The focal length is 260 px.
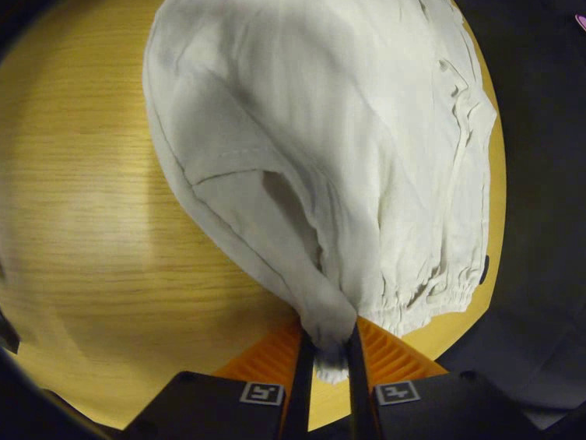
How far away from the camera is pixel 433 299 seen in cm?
19.3

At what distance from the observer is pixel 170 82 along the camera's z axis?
0.252 feet

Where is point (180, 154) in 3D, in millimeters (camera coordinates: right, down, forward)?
(-45, -28, 88)

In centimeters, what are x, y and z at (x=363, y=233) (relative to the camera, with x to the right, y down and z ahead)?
(3.6, 0.8, 12.6)

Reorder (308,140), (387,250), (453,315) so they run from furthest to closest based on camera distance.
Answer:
(453,315)
(387,250)
(308,140)

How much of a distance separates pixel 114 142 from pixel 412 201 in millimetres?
168

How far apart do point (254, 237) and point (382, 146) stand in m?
0.090

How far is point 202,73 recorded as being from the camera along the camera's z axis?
8.3cm

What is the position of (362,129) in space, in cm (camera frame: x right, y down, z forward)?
(3.6, -5.5, 12.1)

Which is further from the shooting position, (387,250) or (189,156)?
(387,250)

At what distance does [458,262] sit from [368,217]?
0.161 metres

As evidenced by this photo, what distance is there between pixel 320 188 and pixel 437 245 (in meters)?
0.138

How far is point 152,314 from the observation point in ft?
0.301

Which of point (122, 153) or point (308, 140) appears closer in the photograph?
point (122, 153)

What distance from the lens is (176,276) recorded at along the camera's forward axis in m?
0.097

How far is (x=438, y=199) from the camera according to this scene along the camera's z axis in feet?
0.592

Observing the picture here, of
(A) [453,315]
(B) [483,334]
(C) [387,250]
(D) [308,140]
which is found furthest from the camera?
(B) [483,334]

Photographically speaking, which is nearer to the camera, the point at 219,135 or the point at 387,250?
the point at 219,135

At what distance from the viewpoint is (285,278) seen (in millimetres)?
110

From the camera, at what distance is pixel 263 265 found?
0.355ft

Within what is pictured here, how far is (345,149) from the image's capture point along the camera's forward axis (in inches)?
4.73

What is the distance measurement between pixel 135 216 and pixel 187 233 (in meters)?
0.024

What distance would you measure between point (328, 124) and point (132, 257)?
0.373 ft
